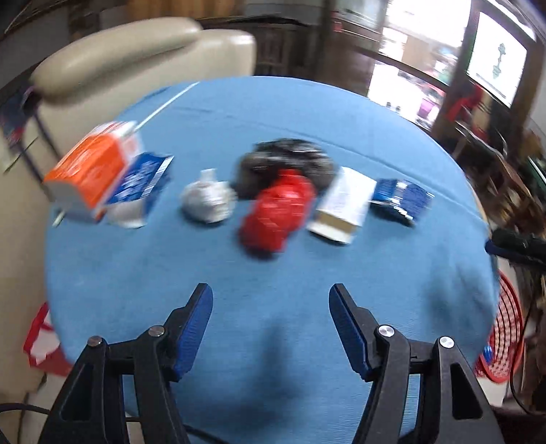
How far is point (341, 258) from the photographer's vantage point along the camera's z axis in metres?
0.210

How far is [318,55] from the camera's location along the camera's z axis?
139.7 cm

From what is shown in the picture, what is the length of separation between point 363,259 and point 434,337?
117 millimetres

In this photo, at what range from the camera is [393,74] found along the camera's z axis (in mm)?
2044

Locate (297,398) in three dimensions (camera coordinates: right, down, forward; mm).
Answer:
(19, 130, 126)

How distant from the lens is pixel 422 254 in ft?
0.724

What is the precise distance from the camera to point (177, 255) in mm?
198

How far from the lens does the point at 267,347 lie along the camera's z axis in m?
0.152

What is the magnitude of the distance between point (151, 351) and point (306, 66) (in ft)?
7.645

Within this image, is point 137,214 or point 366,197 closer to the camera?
point 137,214

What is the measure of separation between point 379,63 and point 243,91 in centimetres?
232.3

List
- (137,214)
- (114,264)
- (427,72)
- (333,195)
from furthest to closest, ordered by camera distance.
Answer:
(427,72) > (333,195) > (137,214) > (114,264)

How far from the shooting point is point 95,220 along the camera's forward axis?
21.0 cm

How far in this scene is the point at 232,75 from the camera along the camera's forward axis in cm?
74.0

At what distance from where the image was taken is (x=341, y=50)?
142.6cm

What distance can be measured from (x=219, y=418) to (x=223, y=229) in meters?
0.175

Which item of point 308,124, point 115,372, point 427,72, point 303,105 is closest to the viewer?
point 115,372

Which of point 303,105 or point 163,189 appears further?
point 303,105

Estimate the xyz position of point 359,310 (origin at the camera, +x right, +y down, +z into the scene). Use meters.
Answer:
(0.038, 0.038, 0.087)

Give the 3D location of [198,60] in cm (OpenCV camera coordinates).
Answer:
(-24.5, -54.1, 56.7)

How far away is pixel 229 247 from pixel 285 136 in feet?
0.751

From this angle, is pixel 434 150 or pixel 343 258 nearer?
pixel 343 258

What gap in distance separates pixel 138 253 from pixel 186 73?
0.642 m
